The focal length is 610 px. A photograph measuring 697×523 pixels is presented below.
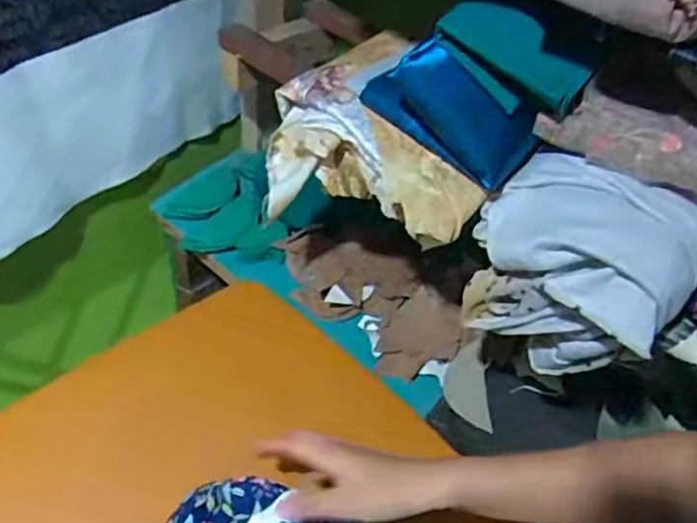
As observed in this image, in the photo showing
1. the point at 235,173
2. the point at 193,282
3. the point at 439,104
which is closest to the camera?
the point at 439,104

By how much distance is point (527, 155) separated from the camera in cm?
56.9

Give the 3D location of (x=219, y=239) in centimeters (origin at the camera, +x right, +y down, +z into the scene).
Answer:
(-18.4, -3.2, 87.2)

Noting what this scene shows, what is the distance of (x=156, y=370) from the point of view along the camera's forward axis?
703 millimetres

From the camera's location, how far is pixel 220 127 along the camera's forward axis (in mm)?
1042

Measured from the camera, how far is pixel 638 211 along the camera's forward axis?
508mm

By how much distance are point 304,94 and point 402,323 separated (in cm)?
33.2

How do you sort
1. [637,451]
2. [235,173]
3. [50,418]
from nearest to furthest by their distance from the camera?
1. [637,451]
2. [50,418]
3. [235,173]

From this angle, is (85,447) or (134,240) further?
(134,240)

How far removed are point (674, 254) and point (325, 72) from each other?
0.375m

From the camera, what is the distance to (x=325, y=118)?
2.009 ft

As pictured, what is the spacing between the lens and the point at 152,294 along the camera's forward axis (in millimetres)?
1095

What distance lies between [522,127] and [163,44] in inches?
21.83

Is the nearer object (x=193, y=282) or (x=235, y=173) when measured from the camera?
(x=235, y=173)

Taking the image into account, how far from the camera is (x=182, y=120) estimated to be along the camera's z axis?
985 mm

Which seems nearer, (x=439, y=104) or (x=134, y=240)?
(x=439, y=104)

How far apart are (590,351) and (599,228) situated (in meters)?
0.117

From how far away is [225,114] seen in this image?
3.381ft

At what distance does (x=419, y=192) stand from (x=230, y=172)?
0.462 meters

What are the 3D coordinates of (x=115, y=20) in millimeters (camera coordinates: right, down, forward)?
(-292, -303, 772)

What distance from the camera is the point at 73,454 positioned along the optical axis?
69.4cm

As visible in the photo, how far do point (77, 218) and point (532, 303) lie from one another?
27.88 inches

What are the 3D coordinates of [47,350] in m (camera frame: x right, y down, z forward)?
(-0.503, 0.148, 1.023)
